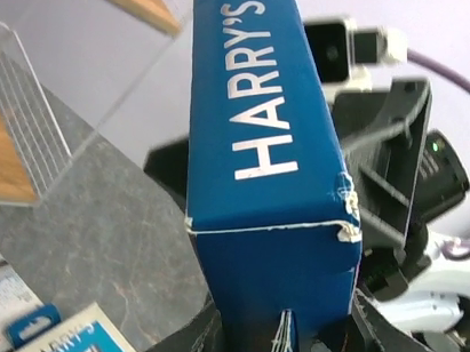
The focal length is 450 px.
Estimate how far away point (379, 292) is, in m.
0.39
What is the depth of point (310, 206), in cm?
8.9
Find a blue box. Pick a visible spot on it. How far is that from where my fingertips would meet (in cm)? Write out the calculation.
Where the fingertips would meet: pixel (290, 298), depth ≈ 14.9 cm
Blue box: pixel (272, 218), depth ≈ 9.0 cm
Forward = object depth - fingertip depth = 9.0 - 14.9 = -5.9 cm
Right of the fingertips ≈ -0.3 cm
Down from the fingertips ≈ -2.3 cm
Distance = sqrt(forward^2 + right^2 + down^2) = sqrt((-5.9)^2 + (-0.3)^2 + (-2.3)^2) = 6.3 cm
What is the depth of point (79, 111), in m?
0.68
